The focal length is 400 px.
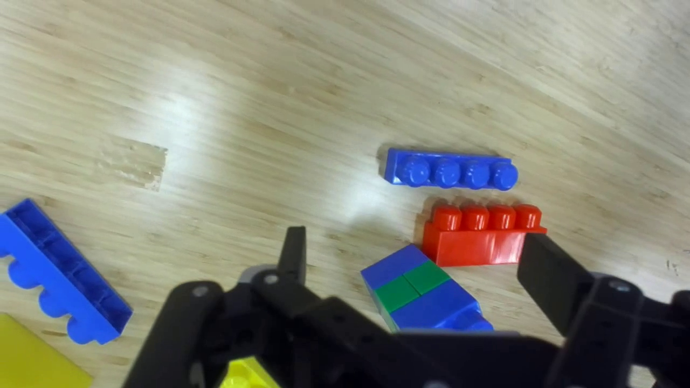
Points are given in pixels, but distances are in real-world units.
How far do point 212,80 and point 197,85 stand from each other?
1.3 centimetres

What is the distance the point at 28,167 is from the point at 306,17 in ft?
0.801

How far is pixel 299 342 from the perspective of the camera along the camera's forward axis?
0.094 m

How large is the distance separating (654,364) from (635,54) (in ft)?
1.394

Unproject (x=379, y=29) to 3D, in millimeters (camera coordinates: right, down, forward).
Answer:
(30, -144, 341)

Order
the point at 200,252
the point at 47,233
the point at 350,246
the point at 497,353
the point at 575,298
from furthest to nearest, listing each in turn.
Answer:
the point at 350,246 > the point at 200,252 > the point at 47,233 > the point at 575,298 > the point at 497,353

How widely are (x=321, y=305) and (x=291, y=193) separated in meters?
0.276

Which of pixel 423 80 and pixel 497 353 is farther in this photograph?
pixel 423 80

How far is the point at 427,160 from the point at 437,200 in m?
0.067

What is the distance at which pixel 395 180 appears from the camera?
1.204 ft

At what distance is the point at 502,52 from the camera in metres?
0.379

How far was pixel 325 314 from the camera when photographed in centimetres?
9.2

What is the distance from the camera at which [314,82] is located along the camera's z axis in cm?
34.0

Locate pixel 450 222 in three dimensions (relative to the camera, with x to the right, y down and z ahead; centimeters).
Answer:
(10.4, 2.6, 39.0)

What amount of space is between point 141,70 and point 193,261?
0.167m

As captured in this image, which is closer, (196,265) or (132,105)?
(132,105)

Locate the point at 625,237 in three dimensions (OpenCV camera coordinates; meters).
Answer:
(0.353, 0.053, 0.498)

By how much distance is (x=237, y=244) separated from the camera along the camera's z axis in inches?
14.45

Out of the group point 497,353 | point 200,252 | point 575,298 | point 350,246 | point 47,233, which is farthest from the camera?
point 350,246

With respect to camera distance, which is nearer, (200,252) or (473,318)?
(473,318)

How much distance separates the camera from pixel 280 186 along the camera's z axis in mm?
361

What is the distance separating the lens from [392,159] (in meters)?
0.370

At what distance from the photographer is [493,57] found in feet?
1.241
